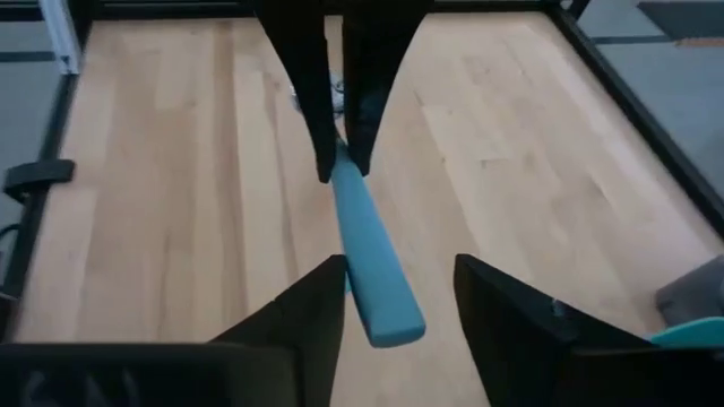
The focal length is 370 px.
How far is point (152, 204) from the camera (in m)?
0.371
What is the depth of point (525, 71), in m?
0.551
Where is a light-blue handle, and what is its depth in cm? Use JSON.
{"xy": [390, 315], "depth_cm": 8.8}
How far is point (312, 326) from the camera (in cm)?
6.7
